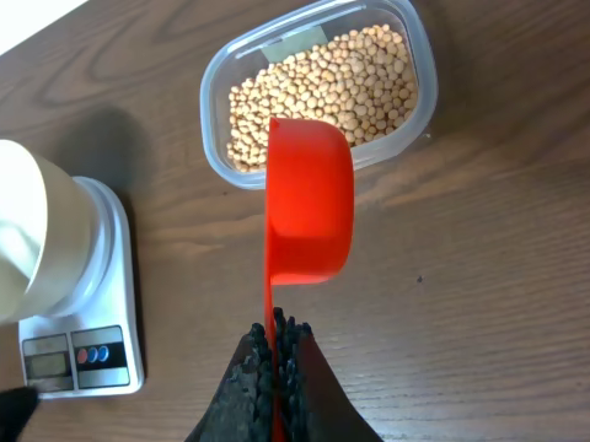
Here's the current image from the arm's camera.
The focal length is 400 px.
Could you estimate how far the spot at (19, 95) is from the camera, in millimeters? 499 mm
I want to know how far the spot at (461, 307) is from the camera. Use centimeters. 27.8 cm
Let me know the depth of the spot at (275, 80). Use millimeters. 301 mm
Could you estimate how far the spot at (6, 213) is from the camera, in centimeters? 38.5 cm
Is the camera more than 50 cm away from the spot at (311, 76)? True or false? False
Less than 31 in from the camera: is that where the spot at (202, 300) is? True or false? True
